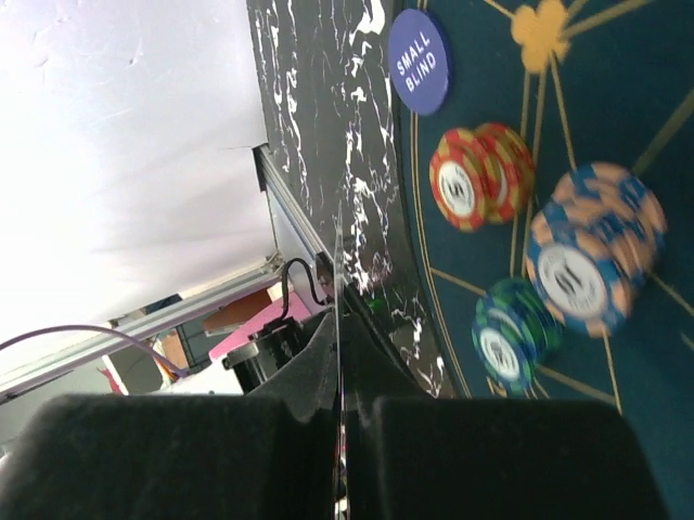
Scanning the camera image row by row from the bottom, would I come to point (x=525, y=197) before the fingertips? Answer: no
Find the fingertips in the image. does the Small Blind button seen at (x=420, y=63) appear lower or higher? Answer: higher
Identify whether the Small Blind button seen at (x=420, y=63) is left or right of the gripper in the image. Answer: right
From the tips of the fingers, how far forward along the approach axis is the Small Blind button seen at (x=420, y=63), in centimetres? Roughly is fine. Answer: 12 cm
